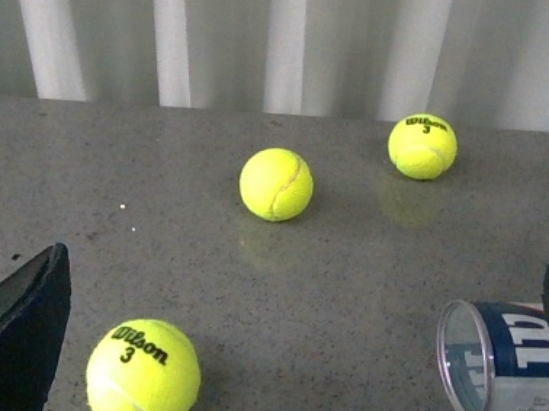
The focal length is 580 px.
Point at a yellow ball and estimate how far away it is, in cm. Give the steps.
Position in the image: (141, 372)
Endpoints: (86, 379), (199, 379)
Span in pixels = 199 - 86 = 113 px
Real span ≈ 6.5 cm
Depth = focal length * real span / span in pixels = 580 * 6.5 / 113 = 33.4 cm
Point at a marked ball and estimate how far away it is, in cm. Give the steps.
Position in the image: (421, 140)
Endpoints: (388, 146), (456, 146)
Span in pixels = 456 - 388 = 68 px
Real span ≈ 6.8 cm
Depth = focal length * real span / span in pixels = 580 * 6.8 / 68 = 58.0 cm
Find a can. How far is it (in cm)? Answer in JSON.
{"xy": [500, 368], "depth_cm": 32.2}
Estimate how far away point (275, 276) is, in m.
0.47
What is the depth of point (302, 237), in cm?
51.9
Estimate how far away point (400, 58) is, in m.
0.68
